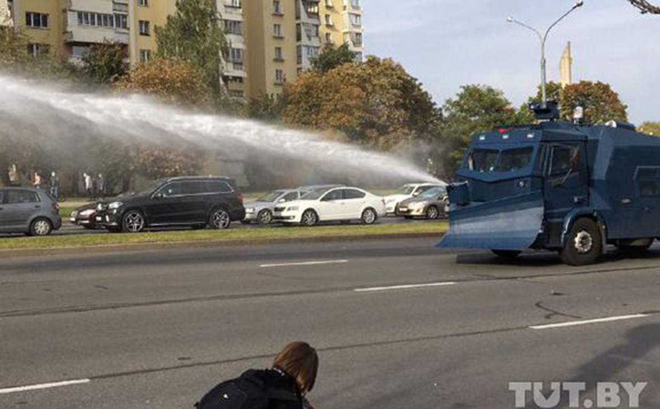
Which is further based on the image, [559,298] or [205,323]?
[559,298]

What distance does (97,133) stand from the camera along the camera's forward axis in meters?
43.2

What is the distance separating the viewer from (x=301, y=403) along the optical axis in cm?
332

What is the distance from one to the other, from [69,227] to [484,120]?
41.4 meters

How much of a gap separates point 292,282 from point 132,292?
250cm

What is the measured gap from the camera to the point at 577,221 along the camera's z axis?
14602 mm

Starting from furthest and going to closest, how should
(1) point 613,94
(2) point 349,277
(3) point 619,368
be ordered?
(1) point 613,94
(2) point 349,277
(3) point 619,368

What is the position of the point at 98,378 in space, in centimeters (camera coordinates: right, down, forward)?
(-196, 147, 679)

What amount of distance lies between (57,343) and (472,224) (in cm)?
836

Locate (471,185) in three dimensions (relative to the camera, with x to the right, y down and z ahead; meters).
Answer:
(2.67, -0.35, 15.07)

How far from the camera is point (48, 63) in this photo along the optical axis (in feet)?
150

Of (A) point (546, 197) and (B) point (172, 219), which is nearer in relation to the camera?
(A) point (546, 197)

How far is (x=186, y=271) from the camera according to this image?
14336mm

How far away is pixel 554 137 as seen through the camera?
14.5 metres

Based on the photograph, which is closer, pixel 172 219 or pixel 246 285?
pixel 246 285

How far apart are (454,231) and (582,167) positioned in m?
2.64

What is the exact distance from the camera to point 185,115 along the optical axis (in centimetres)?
4006

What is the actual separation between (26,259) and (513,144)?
407 inches

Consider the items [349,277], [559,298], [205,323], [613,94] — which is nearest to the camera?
[205,323]

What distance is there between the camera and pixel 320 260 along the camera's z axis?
1587 centimetres

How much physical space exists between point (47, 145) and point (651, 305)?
3684 cm

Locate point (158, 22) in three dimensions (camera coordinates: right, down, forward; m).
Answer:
(-16.15, -17.10, 75.44)

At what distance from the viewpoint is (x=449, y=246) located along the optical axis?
1481 cm
